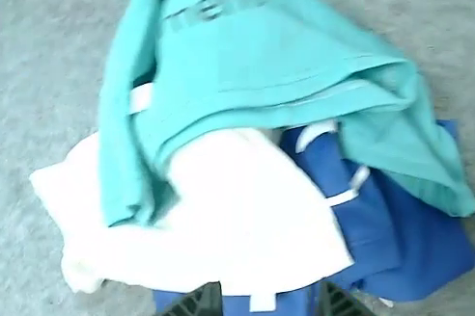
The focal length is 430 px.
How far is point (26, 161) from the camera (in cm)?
34.5
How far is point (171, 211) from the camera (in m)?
0.242
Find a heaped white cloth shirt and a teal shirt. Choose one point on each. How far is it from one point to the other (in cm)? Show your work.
Heaped white cloth shirt: pixel (252, 226), depth ≈ 23.3 cm
Teal shirt: pixel (259, 58), depth ≈ 21.6 cm
Gap across the image ≈ 8.4 cm
Depth gap = 23.3 − 21.6 = 1.7 cm
Straight-line distance = √(gap across the image² + depth gap²) = √(8.4² + 1.7²) = 8.6 cm
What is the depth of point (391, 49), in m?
0.258
